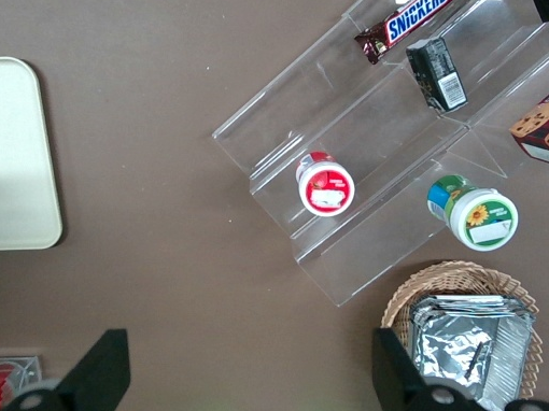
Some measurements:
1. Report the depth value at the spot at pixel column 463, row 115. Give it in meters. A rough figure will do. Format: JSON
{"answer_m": 0.52}
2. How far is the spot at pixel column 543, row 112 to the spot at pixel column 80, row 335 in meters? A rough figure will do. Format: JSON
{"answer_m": 0.67}
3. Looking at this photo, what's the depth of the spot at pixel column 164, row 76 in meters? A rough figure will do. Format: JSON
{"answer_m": 0.54}
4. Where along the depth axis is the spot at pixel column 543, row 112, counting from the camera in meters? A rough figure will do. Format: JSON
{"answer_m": 0.39}
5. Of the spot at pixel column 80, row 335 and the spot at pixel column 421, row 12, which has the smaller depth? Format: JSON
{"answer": "spot at pixel column 421, row 12"}
